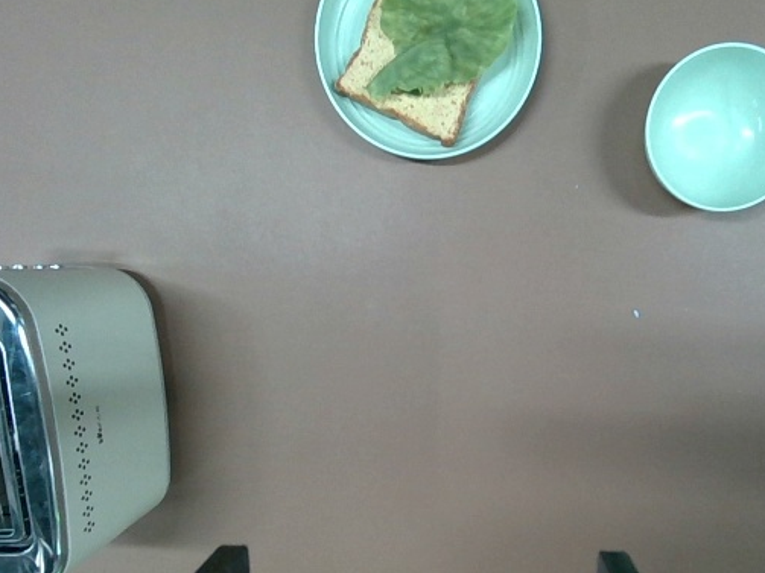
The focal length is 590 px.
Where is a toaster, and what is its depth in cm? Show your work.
Position in the image: (69, 423)
Edges: (69, 266), (69, 567)
Span in the image = 567 - 266 = 301 px
Physical span ≈ 24.7 cm
Depth = focal length × physical span / span in the image = 590 × 24.7 / 301 = 48.4 cm
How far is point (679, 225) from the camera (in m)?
0.56
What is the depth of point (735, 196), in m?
0.52
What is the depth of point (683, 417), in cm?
58.6
